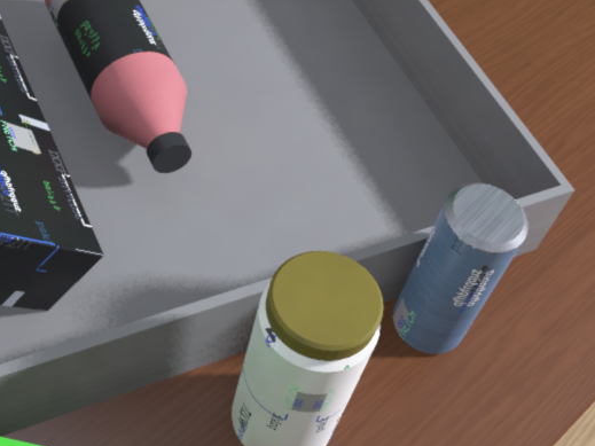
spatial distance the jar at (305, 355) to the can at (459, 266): 13.8 centimetres
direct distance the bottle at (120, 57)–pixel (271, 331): 28.3 centimetres
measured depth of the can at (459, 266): 56.8 centimetres
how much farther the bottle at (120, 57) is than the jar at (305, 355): 20.0 centimetres
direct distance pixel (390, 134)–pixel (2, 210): 34.1 centimetres
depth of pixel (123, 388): 59.0 centimetres
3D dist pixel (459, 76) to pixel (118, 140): 27.5 centimetres
